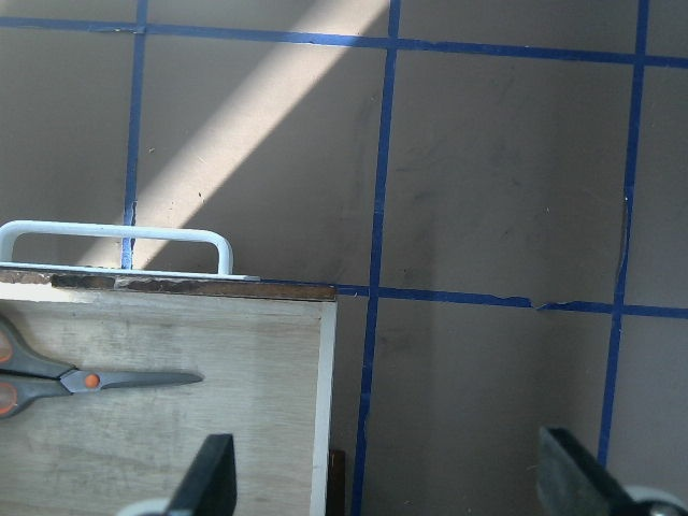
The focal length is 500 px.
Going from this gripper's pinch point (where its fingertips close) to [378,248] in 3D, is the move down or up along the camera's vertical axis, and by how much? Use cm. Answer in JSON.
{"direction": "up", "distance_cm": 6.6}

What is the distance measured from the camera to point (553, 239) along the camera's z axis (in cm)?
48.0

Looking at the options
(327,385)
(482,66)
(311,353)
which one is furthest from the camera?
(482,66)

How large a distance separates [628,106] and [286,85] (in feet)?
1.077

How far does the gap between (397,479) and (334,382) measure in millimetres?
116

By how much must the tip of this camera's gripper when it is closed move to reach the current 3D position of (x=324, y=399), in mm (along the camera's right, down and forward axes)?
(-29, 37, 176)

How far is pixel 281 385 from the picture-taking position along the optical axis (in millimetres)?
372

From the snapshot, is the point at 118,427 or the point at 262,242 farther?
the point at 262,242

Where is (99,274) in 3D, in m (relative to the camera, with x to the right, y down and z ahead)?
(-0.164, 0.013, 0.323)

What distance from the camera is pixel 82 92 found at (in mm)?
481

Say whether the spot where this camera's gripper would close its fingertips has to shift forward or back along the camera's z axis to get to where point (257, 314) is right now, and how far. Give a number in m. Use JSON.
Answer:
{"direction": "forward", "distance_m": 0.209}

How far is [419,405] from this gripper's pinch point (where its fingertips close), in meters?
0.345

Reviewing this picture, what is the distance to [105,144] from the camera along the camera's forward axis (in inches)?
19.01

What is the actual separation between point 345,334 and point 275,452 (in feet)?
0.470

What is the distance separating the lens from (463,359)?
1.593 feet

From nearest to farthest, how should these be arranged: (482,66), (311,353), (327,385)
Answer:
(327,385)
(311,353)
(482,66)

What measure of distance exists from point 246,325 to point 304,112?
0.725 ft

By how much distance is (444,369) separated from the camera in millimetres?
486

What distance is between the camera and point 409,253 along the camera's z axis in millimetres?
483

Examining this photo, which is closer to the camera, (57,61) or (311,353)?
(311,353)

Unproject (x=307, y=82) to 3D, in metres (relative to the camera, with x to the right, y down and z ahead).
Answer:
(-0.041, -0.166, 0.478)

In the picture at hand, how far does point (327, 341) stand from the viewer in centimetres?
33.8

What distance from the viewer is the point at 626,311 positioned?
0.481 meters

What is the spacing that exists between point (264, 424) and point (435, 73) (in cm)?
35.0

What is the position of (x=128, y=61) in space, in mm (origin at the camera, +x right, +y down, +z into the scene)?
(-215, -187, 479)

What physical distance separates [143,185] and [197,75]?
118 millimetres
